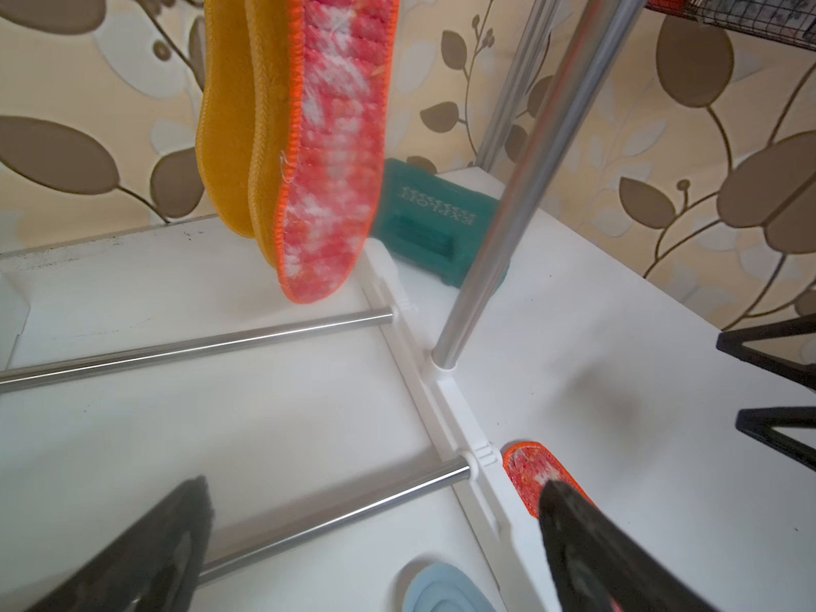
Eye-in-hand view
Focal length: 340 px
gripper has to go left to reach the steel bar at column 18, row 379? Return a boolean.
True
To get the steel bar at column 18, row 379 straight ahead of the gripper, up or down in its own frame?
Down.
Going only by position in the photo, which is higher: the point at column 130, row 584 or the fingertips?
The fingertips.
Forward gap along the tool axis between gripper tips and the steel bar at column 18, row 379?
0.151 m.
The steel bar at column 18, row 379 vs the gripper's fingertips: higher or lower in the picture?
Higher.
